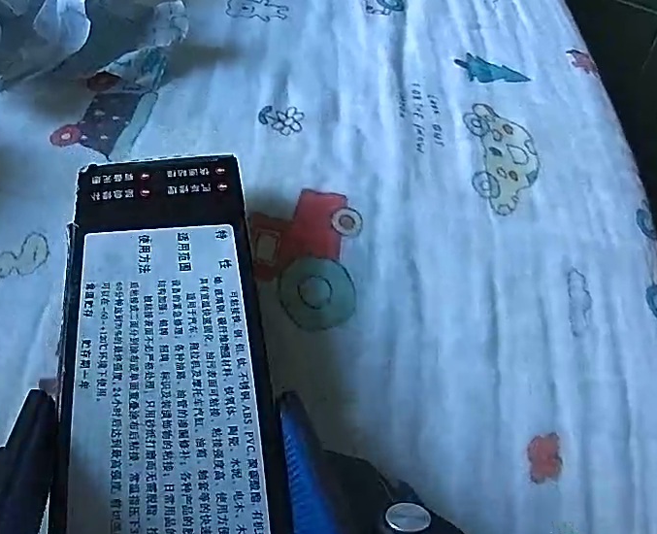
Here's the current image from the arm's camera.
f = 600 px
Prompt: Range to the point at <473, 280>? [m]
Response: approximately 0.166 m

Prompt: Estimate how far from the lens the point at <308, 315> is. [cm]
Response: approximately 15.2 cm

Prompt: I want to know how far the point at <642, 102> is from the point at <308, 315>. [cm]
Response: approximately 69.0 cm

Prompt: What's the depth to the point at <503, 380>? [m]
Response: approximately 0.150 m

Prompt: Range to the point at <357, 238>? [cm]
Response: approximately 16.8 cm

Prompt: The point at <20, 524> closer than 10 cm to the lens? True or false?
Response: true

